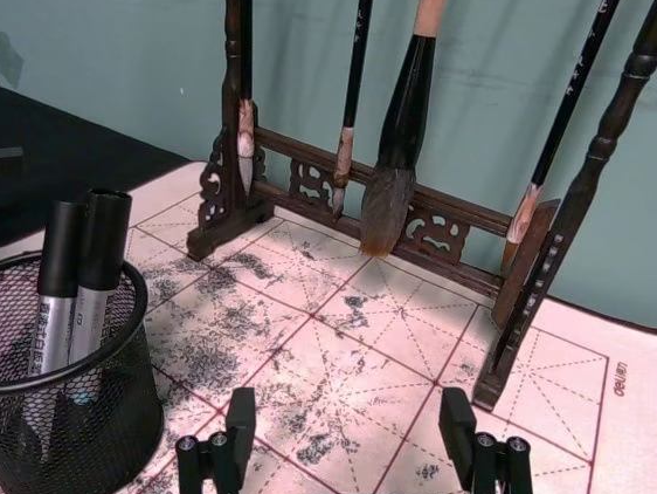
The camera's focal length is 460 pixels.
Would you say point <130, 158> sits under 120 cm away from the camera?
Yes.
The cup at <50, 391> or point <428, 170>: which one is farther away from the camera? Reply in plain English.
That's point <428, 170>.
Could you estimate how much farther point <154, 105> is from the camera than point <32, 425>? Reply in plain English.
36.1 cm behind.
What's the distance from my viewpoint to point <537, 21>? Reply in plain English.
It's about 32.4 cm away.
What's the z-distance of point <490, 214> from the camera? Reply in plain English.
Somewhere near 28.5 cm.
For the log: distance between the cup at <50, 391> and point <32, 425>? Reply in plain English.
Around 2.1 cm.
